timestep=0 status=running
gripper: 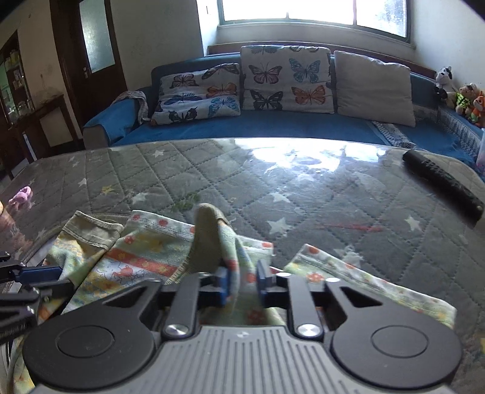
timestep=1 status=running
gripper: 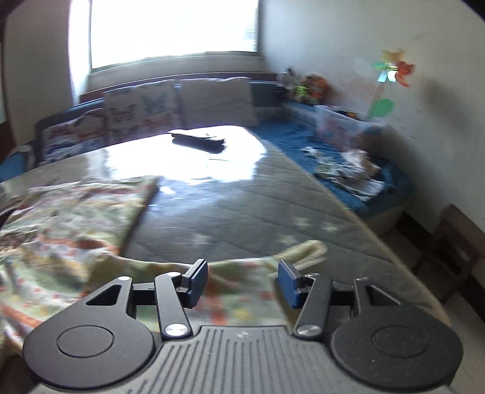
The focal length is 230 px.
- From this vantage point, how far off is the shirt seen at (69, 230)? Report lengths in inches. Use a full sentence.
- The depth of the shirt seen at (69, 230) is 9.5 inches.
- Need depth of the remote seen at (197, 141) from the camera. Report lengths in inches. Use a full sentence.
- The distance from the camera to the remote seen at (197, 141) is 19.7 inches.
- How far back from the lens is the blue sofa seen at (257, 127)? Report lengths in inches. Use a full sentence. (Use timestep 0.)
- Seen from the camera, the blue sofa seen at (257, 127) lies at a depth of 45.6 inches.
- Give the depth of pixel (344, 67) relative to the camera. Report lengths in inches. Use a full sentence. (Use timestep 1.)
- Pixel (344, 67) appears at a camera distance of 52.2 inches.
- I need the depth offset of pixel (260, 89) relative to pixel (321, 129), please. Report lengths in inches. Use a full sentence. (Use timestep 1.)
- Pixel (260, 89) is more remote from the camera than pixel (321, 129) by 15.6 inches.
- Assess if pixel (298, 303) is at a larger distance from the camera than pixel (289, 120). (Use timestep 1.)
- no
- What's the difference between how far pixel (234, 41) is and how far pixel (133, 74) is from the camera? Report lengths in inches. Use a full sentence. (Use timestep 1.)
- The depth of pixel (234, 41) exceeds that of pixel (133, 74) by 11.8 inches.
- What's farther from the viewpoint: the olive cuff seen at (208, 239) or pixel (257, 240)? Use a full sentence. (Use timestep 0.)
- Of the pair the olive cuff seen at (208, 239) and pixel (257, 240), the one farther out is pixel (257, 240).
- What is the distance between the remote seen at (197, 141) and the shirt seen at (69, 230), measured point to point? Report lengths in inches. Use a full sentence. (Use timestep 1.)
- Measured point to point, the remote seen at (197, 141) and the shirt seen at (69, 230) are 13.6 inches apart.
